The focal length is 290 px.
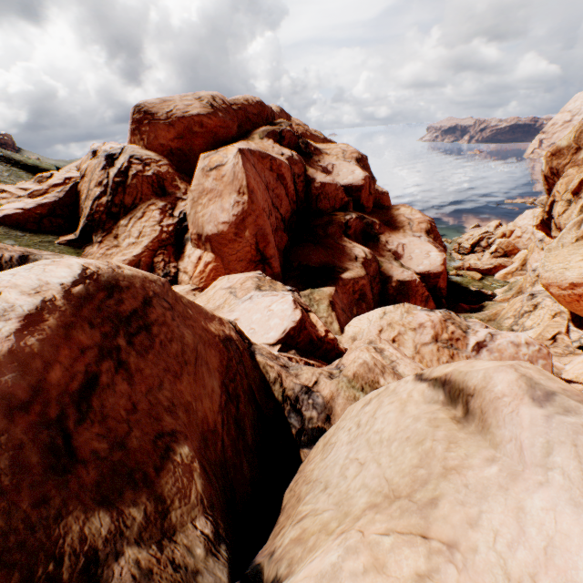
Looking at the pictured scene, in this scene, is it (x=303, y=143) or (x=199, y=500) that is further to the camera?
(x=303, y=143)

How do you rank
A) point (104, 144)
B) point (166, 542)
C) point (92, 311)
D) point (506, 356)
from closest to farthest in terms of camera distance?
point (166, 542) → point (92, 311) → point (506, 356) → point (104, 144)

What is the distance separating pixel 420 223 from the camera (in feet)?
135

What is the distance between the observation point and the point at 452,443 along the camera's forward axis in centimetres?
135

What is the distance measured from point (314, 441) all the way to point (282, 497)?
4.61ft

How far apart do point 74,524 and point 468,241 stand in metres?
76.4

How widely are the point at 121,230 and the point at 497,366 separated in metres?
36.2

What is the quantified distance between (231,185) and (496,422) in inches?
1059

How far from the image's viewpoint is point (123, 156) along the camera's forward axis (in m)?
32.2

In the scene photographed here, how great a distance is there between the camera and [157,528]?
134 centimetres

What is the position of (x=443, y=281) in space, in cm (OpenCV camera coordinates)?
(2047, -141, 3934)

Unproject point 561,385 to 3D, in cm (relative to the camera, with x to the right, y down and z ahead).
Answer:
(115, 40, 124)

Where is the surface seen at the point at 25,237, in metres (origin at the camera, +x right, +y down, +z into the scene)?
(-27.87, -5.69, 30.59)

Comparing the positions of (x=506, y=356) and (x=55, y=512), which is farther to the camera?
(x=506, y=356)

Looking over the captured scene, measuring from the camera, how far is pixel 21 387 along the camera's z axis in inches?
49.9

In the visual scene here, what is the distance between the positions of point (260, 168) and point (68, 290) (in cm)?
3050

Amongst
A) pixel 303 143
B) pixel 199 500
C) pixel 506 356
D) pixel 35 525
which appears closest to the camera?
pixel 35 525

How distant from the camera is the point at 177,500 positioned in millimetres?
1517

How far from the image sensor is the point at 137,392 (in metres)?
1.85

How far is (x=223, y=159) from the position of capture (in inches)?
1053

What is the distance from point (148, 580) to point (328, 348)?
16.0 metres

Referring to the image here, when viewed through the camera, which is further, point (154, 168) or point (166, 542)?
point (154, 168)

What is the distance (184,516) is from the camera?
149 centimetres
